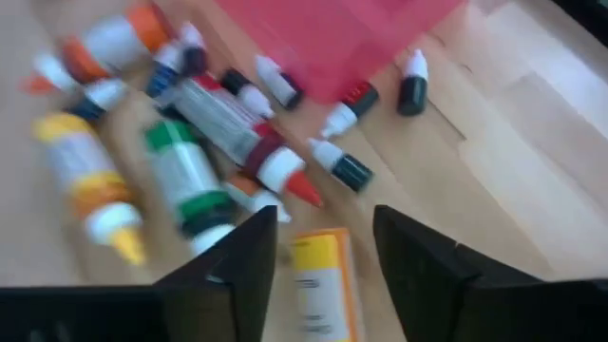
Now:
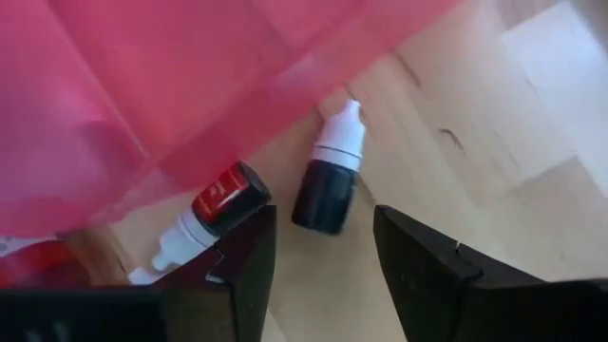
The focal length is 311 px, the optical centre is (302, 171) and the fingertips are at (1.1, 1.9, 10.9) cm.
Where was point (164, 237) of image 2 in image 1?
[331, 117]
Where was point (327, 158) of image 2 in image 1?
[410, 76]
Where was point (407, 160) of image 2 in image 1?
[445, 80]
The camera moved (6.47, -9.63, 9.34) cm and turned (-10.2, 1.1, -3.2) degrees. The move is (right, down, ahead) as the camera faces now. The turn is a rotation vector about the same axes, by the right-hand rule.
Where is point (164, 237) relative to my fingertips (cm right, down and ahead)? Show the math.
Same point in image 1: (331, 117)
Lens distortion: small
Without the rotation = (331, 117) rotated by (10.2, -1.1, 3.2) degrees = (331, 59)
Shift in y = 59 - 237 = -178 px
Pixels from centre = 59 - 171 = -112 px
Depth = (focal length * move down - pixels from centre * move ahead) / shift = (311 * (-9.63) - (-112) * 9.34) / (-178) = (-2994.93 - (-1046.08)) / (-178) = -1948.85 / (-178) = 10.9 cm
Right of the camera = (x - centre x) * depth / focal length = (164 - 302) * 10.9 / 311 = -4.8 cm
Down from the camera = (y - centre y) * depth / focal length = (237 - 171) * 10.9 / 311 = 2.3 cm
Offset = (right, down, depth) - fingertips = (-4.8, 2.3, 10.9) - (1.1, 1.9, 10.9) = (-5.9, 0.4, 0.0) cm
Would the fingertips close on that exact spot? no
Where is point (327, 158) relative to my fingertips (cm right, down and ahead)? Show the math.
Same point in image 1: (410, 76)
Lens distortion: small
Without the rotation = (410, 76) rotated by (10.2, -1.1, 3.2) degrees = (418, 19)
Shift in y = 19 - 158 = -139 px
Pixels from centre = 19 - 171 = -152 px
Depth = (focal length * move down - pixels from centre * move ahead) / shift = (311 * (-9.63) - (-152) * 9.34) / (-139) = (-2994.93 - (-1419.68)) / (-139) = -1575.25 / (-139) = 11.3 cm
Right of the camera = (x - centre x) * depth / focal length = (327 - 302) * 11.3 / 311 = 0.9 cm
Down from the camera = (y - centre y) * depth / focal length = (158 - 171) * 11.3 / 311 = -0.5 cm
Offset = (right, down, depth) - fingertips = (0.9, -0.5, 11.3) - (1.1, 1.9, 10.9) = (-0.2, -2.4, 0.4) cm
Would the fingertips close on that exact spot? no
